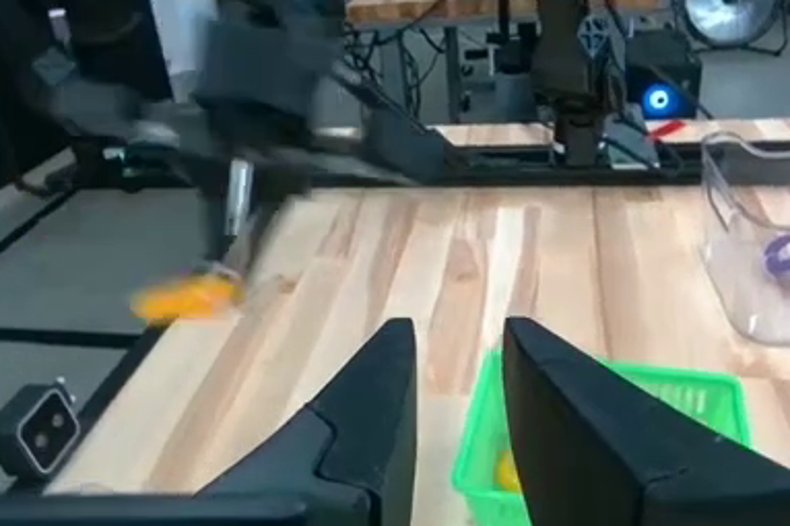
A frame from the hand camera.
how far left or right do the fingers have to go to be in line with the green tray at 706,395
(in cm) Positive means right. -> 16.8
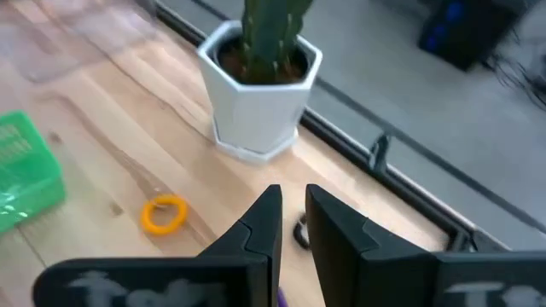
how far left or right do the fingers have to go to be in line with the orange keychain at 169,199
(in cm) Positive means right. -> -13.6
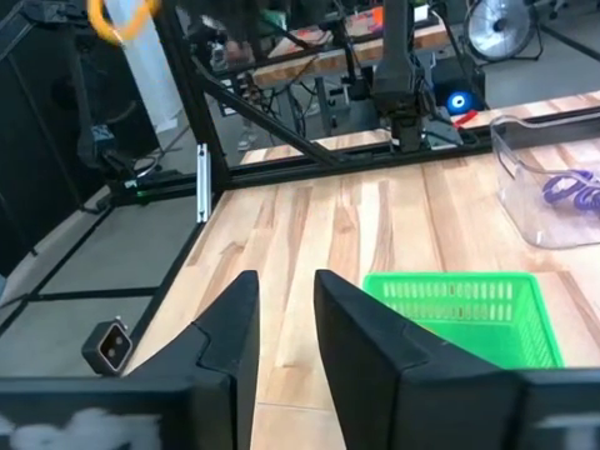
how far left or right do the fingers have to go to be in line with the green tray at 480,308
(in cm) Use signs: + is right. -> 20.9
